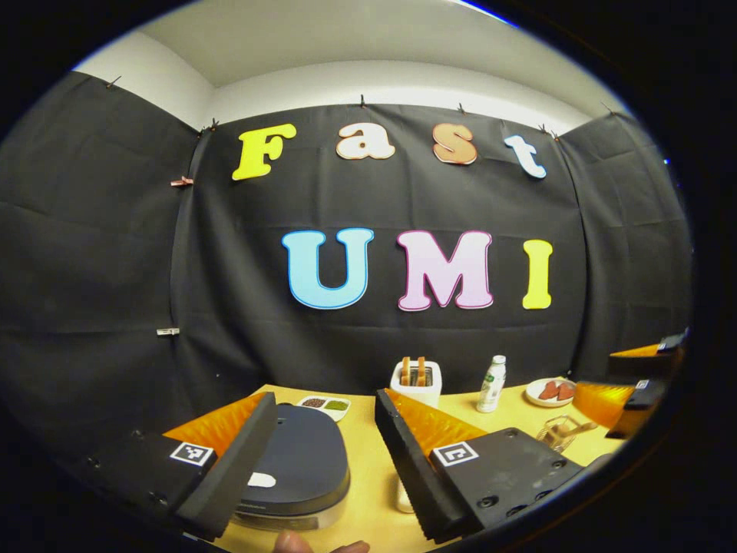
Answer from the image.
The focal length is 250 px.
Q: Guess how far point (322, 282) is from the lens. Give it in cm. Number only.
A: 84.2
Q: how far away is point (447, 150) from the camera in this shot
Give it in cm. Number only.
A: 86.8
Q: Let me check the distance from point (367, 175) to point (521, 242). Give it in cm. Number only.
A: 67.1
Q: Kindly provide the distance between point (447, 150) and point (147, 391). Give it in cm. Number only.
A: 162.4
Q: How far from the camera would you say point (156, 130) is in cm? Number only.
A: 57.2
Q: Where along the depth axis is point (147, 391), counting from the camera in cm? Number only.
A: 53.1
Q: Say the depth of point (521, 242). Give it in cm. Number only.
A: 82.6
